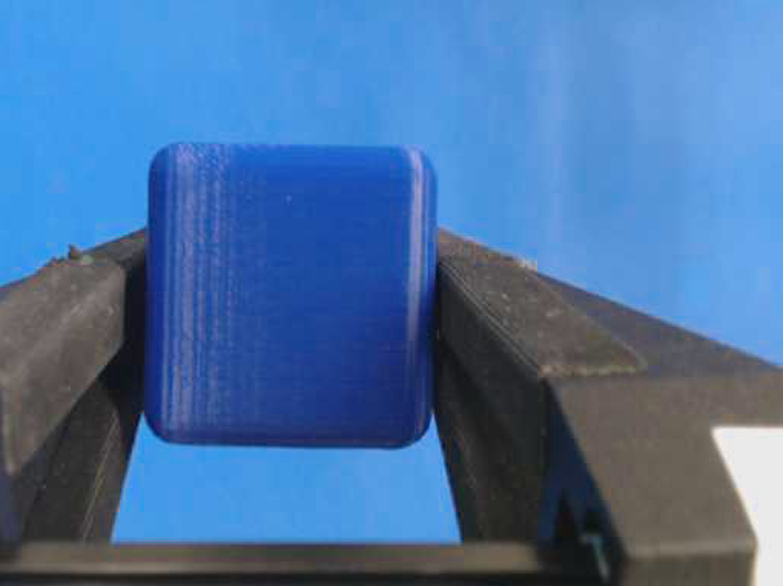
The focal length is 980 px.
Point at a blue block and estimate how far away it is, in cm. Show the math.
Position in the image: (287, 295)
Edges: (287, 447), (294, 146)
Apparent size = sqrt((294 - 287)^2 + (447 - 146)^2) = 301 px
Actual size: about 3.9 cm
Depth = focal length * actual size / apparent size = 980 * 3.9 / 301 = 12.7 cm
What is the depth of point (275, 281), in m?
0.128
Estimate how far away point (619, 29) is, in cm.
35.1
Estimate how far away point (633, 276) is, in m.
0.352
